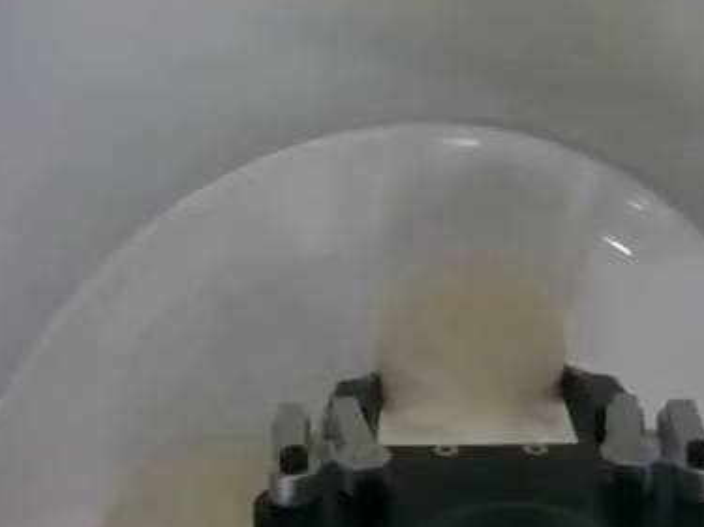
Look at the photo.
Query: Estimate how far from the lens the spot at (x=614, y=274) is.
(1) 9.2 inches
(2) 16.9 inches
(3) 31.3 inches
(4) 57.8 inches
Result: 1
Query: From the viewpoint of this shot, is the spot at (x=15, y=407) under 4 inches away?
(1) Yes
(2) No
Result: 2
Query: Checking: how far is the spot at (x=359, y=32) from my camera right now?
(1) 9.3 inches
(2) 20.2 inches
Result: 1
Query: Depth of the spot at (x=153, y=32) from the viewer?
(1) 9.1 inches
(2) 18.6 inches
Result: 1
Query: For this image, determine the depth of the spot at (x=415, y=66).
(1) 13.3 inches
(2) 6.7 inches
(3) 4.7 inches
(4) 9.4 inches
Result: 4
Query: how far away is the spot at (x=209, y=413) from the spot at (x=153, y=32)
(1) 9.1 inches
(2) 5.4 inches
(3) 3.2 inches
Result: 2
